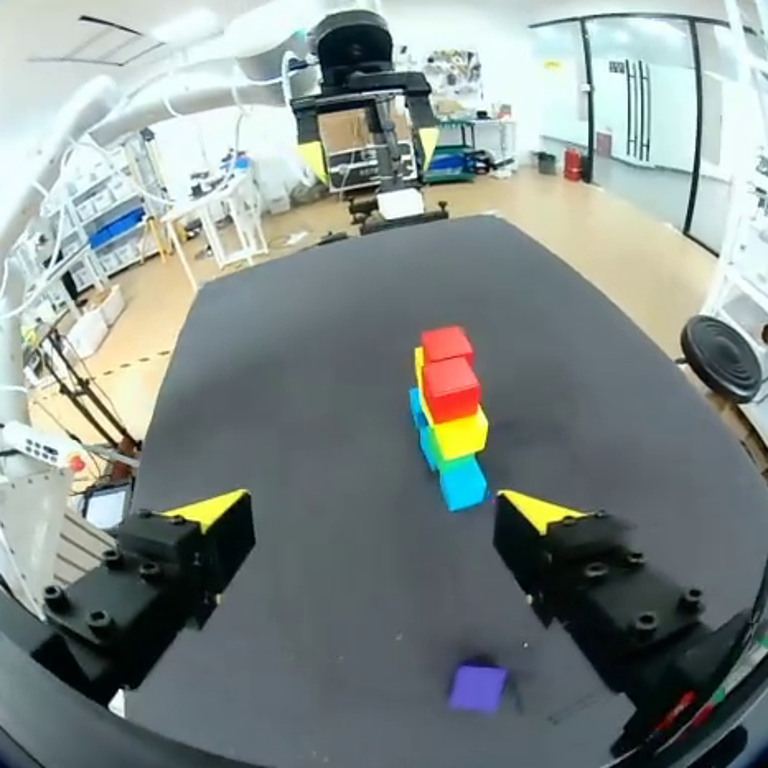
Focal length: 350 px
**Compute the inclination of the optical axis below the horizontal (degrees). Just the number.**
46

